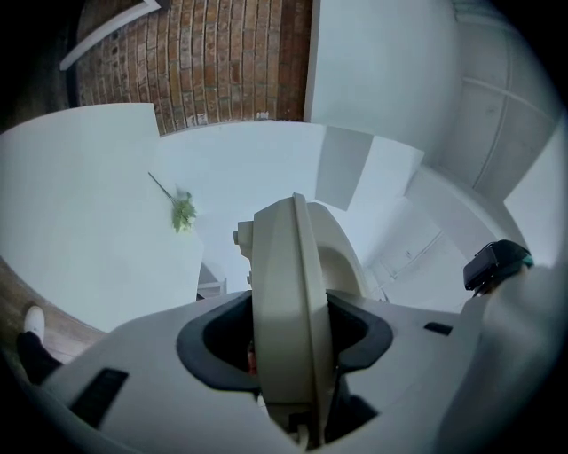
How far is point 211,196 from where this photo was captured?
39.5 cm

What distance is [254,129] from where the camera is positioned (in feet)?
0.891

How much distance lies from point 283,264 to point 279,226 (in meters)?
0.031

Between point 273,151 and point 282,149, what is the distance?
0.023m

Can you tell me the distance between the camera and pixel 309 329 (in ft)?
0.224

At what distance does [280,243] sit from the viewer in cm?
10.2

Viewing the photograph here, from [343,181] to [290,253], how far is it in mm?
384

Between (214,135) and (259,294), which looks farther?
(214,135)

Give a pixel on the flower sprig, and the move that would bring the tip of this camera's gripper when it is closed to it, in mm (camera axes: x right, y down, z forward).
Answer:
[183,211], offset (-327, -98, 259)

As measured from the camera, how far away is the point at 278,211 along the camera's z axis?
0.376 ft

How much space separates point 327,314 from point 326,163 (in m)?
0.371

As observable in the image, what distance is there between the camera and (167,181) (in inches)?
10.84

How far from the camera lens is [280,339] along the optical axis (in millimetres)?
66

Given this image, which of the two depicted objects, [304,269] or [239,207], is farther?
[239,207]

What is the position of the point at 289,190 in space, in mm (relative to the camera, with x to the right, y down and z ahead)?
(19, -109, 403)

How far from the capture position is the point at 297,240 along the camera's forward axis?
0.101 meters

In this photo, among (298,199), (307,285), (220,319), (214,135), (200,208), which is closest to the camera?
(220,319)

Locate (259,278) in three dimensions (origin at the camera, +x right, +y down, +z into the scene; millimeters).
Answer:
(-17, 38, 91)
